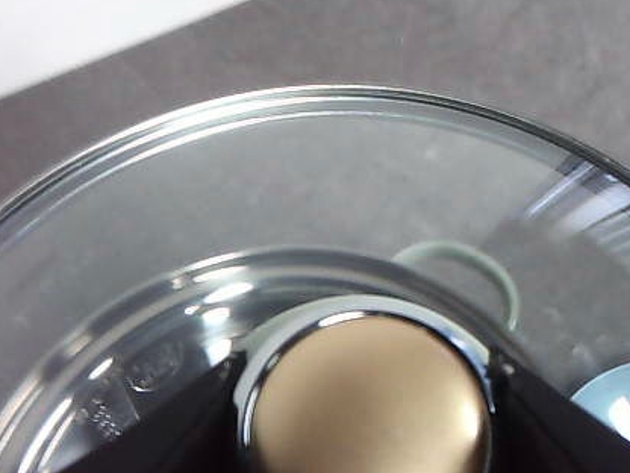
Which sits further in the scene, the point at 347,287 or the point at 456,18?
the point at 456,18

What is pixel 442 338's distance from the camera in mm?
108

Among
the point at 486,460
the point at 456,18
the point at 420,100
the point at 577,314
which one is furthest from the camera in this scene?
the point at 456,18

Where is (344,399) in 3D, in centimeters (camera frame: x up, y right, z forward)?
(-2.4, 0.4, 10.3)

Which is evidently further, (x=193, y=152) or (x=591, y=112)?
(x=591, y=112)

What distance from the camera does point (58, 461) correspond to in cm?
16.9

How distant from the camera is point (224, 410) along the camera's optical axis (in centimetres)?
11.3

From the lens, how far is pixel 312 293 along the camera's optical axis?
0.618ft

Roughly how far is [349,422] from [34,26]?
60.9 centimetres

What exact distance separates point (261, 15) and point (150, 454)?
2.196 feet

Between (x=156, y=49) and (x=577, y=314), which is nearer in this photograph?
(x=577, y=314)

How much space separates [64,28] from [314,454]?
62.0 cm

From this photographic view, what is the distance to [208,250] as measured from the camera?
0.684 feet

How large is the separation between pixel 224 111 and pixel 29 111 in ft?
1.573

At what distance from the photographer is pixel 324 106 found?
212 mm

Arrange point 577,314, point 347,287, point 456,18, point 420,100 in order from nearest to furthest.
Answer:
point 347,287 → point 420,100 → point 577,314 → point 456,18

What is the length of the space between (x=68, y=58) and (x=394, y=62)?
0.995 feet

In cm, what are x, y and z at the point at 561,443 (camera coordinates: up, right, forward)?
(-2.8, 3.4, 9.3)

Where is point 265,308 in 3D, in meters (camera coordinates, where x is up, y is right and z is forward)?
(-0.019, -0.013, 0.187)

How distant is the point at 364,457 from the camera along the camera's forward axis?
10.0 centimetres

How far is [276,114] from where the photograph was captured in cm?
21.0

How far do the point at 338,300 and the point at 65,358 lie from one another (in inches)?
3.85

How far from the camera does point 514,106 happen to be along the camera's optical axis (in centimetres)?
60.9
